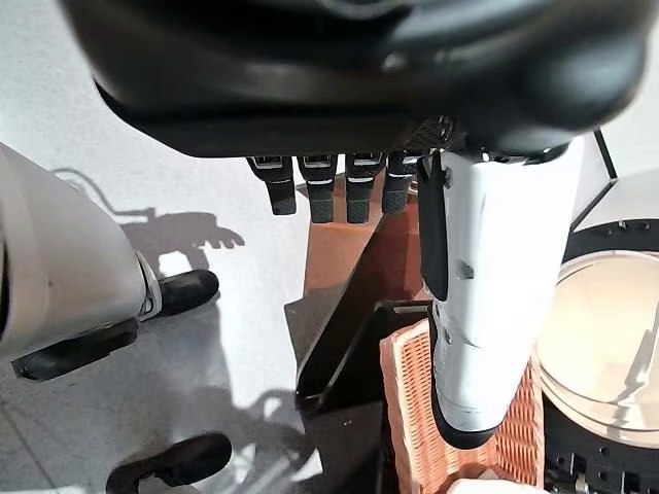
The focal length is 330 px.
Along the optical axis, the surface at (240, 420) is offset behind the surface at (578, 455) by 130 mm.
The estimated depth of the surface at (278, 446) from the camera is 612 mm.
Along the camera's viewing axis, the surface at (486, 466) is 481 mm out.
